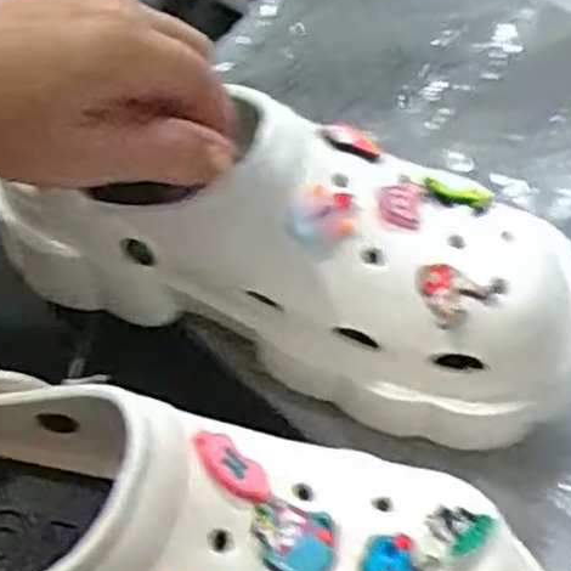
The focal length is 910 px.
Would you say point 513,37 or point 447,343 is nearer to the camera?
point 447,343

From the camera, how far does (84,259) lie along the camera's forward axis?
0.40 m

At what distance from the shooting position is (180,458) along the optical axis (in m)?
0.29

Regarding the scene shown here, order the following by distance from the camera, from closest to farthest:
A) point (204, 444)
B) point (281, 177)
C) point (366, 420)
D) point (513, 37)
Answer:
point (204, 444) → point (281, 177) → point (366, 420) → point (513, 37)

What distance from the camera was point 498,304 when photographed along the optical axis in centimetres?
34.3

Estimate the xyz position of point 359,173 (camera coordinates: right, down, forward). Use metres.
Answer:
(0.030, -0.045, 0.369)

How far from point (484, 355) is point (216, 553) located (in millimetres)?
130

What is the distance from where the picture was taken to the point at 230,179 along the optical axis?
1.107 ft

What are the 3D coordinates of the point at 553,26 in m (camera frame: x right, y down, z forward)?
(0.141, -0.136, 0.485)

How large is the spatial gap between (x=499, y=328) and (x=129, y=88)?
0.16 meters

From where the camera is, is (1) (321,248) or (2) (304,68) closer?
(1) (321,248)

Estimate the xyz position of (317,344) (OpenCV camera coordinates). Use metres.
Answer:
(0.013, 0.024, 0.365)

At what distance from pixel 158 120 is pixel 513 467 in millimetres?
204

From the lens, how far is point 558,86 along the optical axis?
0.48 metres

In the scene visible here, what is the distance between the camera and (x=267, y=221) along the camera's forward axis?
0.34m

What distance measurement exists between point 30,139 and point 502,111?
268 mm

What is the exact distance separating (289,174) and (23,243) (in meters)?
0.13

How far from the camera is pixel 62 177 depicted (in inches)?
12.21

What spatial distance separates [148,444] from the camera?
28.7cm

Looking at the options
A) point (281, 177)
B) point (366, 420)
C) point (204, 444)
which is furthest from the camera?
point (366, 420)

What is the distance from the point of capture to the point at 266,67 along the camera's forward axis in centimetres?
47.5

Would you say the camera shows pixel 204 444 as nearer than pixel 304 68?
Yes

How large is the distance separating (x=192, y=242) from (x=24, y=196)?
80 mm
